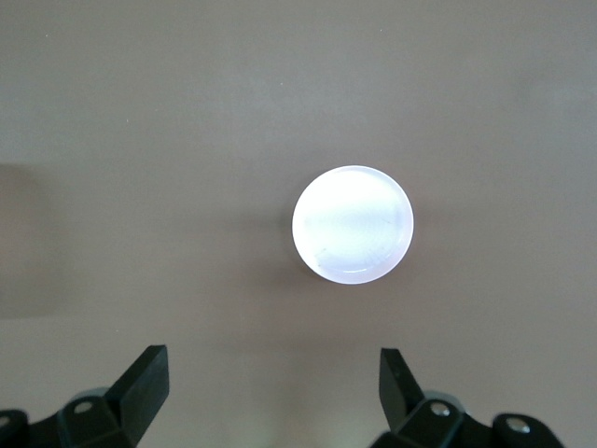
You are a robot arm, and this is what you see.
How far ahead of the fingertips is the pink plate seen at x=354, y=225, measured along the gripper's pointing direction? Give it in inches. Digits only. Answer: 16.0
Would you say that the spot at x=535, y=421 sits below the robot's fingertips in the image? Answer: yes
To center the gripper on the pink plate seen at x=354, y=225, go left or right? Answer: right
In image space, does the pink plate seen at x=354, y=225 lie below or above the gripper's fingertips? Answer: above
